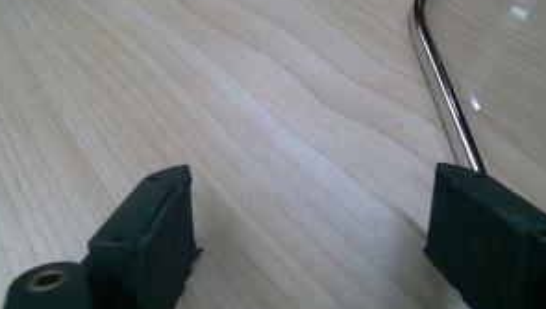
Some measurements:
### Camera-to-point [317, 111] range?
13 cm.

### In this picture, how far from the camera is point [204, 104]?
13 cm.

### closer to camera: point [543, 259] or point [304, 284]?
Point [543, 259].

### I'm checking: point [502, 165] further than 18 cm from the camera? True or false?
False.

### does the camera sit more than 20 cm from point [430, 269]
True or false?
False.

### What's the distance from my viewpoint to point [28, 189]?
11 cm.

